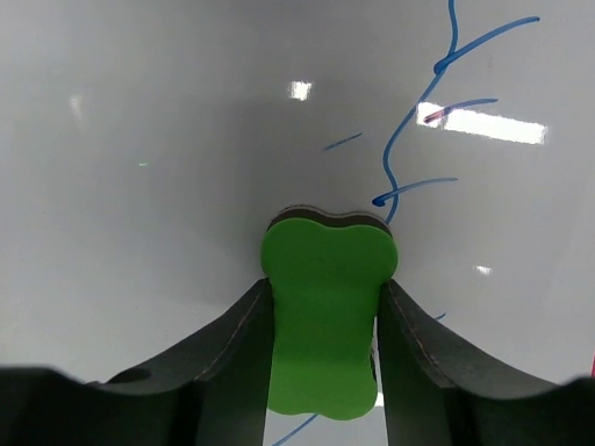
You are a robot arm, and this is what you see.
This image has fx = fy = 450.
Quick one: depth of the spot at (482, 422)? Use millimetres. 45 millimetres
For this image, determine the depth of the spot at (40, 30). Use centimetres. 13.9 centimetres
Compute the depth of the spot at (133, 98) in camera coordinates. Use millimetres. 142 millimetres
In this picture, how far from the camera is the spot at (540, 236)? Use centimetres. 14.4 centimetres
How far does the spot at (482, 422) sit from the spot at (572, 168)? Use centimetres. 11.8 centimetres
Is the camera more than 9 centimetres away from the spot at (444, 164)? Yes
